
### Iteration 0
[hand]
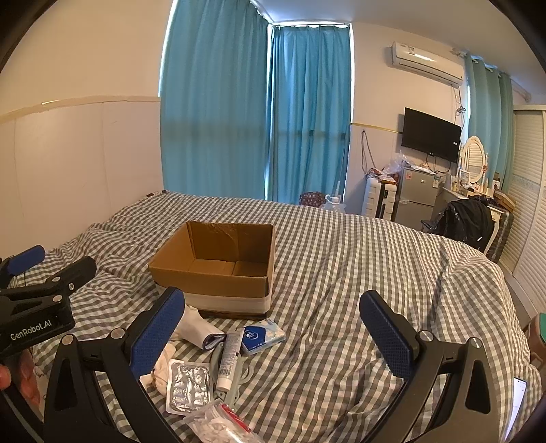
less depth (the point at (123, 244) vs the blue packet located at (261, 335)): blue packet located at (261, 335)
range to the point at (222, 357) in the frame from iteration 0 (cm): 26
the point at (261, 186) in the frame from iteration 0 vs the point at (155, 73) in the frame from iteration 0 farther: point at (261, 186) in the frame from iteration 0

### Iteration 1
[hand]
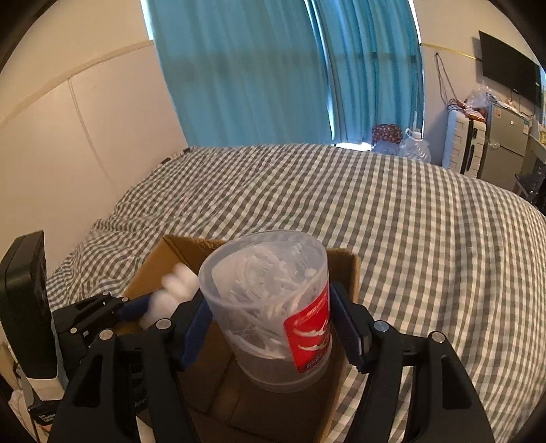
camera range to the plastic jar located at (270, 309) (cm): 7
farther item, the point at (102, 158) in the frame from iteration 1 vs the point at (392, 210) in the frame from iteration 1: point at (102, 158) in the frame from iteration 1
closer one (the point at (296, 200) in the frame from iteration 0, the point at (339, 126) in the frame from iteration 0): point at (339, 126) in the frame from iteration 0

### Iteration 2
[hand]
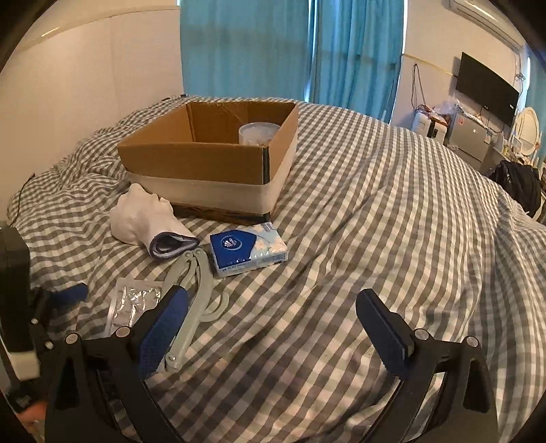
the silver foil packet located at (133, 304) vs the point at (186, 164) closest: silver foil packet located at (133, 304)
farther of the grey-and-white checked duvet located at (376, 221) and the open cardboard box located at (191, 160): grey-and-white checked duvet
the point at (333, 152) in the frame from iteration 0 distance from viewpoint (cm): 211
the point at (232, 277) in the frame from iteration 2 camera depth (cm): 19
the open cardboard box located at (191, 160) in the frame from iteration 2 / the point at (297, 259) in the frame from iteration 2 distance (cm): 14
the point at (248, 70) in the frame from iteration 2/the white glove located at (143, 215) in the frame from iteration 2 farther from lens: point at (248, 70) in the frame from iteration 2
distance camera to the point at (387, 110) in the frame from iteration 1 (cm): 149
